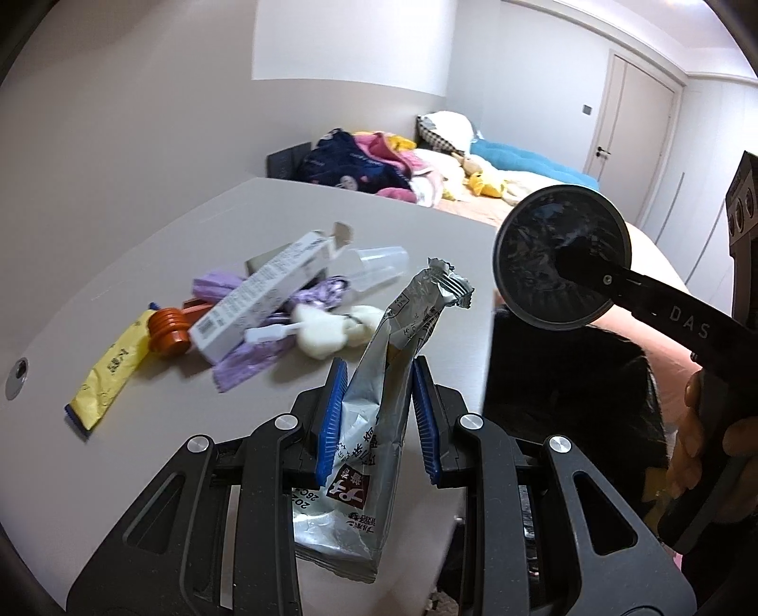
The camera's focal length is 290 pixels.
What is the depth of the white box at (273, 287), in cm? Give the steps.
Physical size ~ 3.4 cm
Opposite edges: (258, 270), (285, 301)
Size in the image = sqrt((285 - 258)**2 + (301 - 270)**2) = 41 px
Depth = focal length * physical size / size in the image = 290 * 3.4 / 41 = 24.0 cm
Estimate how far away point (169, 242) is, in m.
0.34
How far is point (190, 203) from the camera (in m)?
0.41
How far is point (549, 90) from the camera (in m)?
1.88
